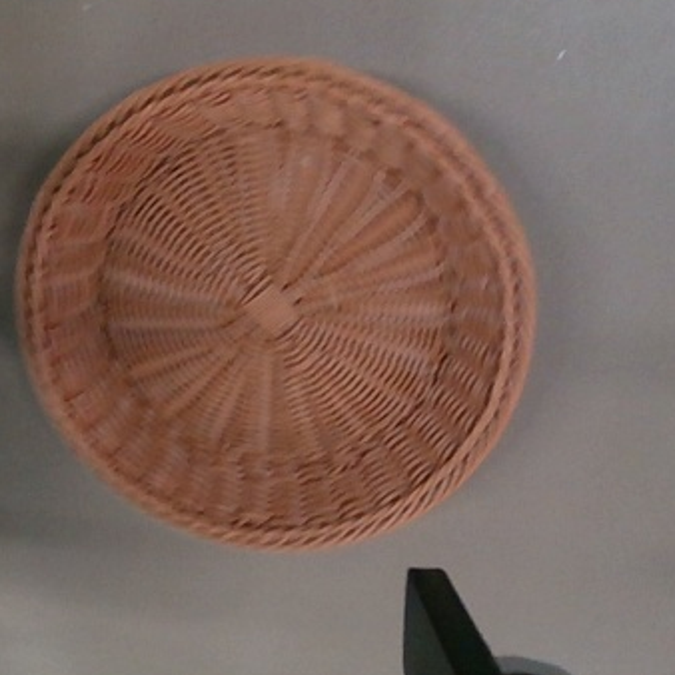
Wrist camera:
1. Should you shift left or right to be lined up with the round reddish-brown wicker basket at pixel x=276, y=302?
From what I can see, right.
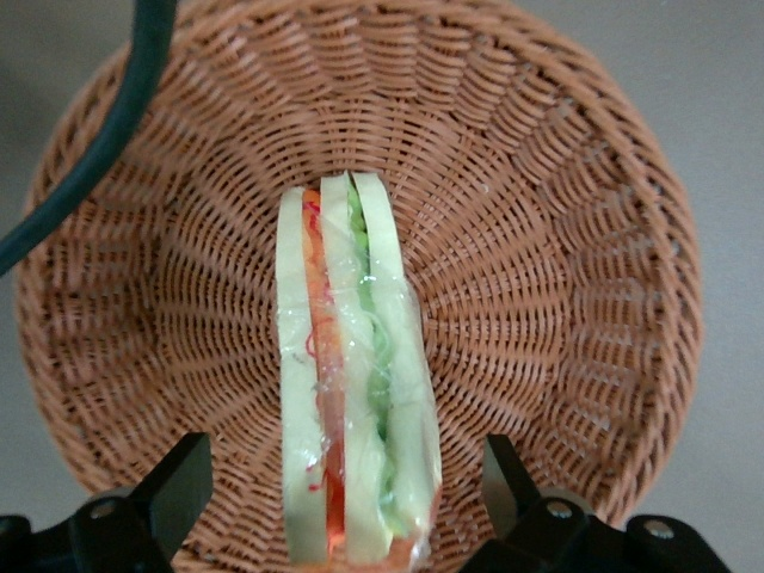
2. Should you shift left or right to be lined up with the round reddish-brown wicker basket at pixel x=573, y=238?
From what I can see, right.
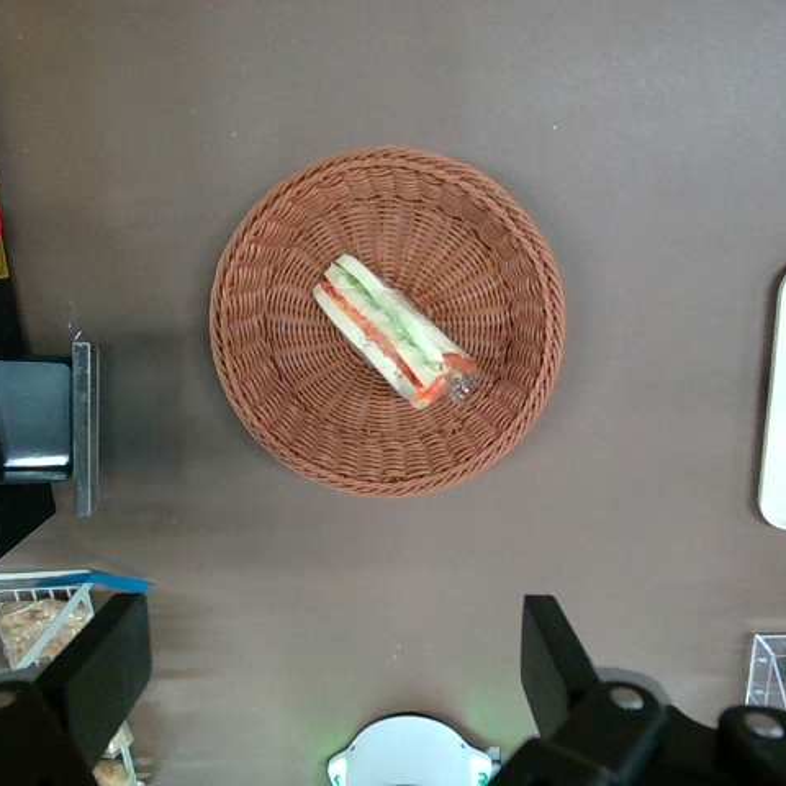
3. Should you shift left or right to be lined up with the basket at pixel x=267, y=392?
From what I can see, left.
